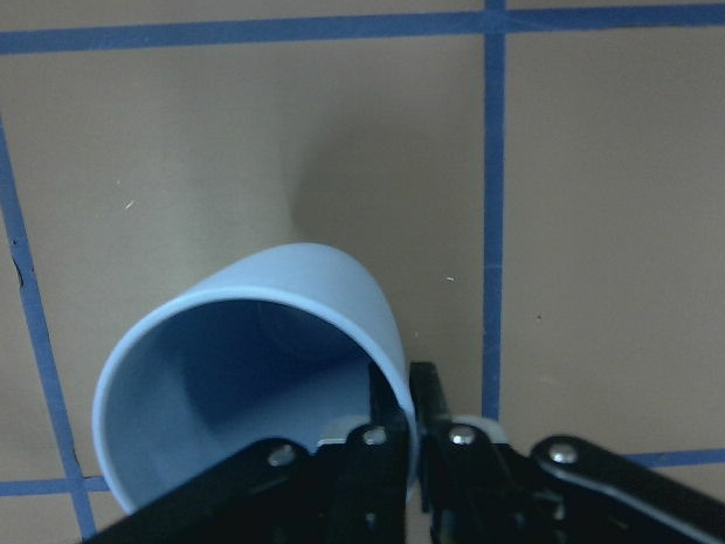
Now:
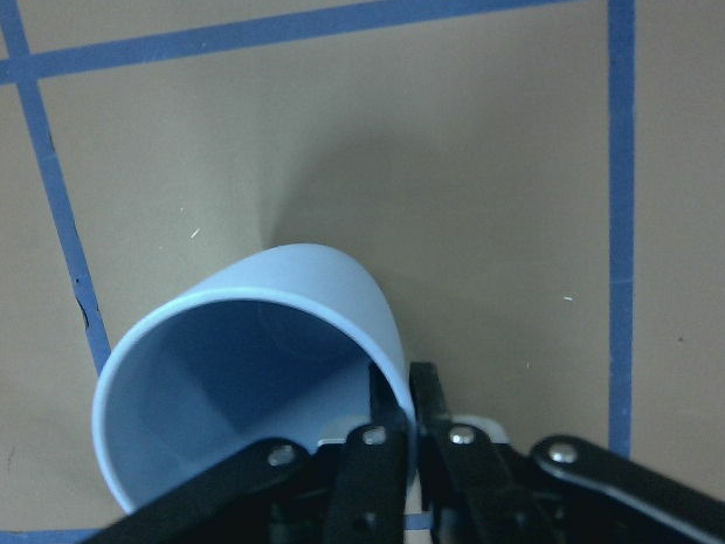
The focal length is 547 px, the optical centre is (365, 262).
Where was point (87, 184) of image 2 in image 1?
[30, 154]
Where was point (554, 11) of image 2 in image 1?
[444, 40]
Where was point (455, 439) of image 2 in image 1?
on the gripper
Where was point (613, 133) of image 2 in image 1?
[488, 143]
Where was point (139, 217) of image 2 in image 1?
[78, 187]
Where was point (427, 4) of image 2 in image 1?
[341, 24]
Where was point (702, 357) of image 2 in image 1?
[555, 332]
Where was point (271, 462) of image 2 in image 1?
on the gripper
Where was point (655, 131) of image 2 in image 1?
[520, 144]
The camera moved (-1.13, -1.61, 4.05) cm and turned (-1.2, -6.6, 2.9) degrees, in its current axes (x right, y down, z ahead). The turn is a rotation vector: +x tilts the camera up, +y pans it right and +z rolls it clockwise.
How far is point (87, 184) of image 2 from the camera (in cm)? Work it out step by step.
In image 1: (30, 154)
Lens distortion: small
With the camera's turn undone = (30, 154) rotated by (1.2, 6.6, -2.9) degrees = (105, 164)
Shift in y = 164 - 184 = -20 px
Pixels from centre = 164 - 262 = -98 px
Depth = (focal length * move down - pixels from centre * move ahead) / shift = (547 * (-1.61) - (-98) * 4.05) / (-20) = (-880.67 - (-396.9)) / (-20) = -483.77 / (-20) = 24.2 cm
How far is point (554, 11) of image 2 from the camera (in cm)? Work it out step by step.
In image 1: (444, 40)
Lens distortion: small
With the camera's turn undone = (444, 40) rotated by (1.2, 6.6, -2.9) degrees = (499, 16)
Shift in x = 499 - 554 = -55 px
Pixels from centre = 499 - 365 = 134 px
Depth = (focal length * move right - pixels from centre * move ahead) / shift = (547 * (-1.13) - 134 * 4.05) / (-55) = (-618.11 - 542.7) / (-55) = -1160.81 / (-55) = 21.1 cm
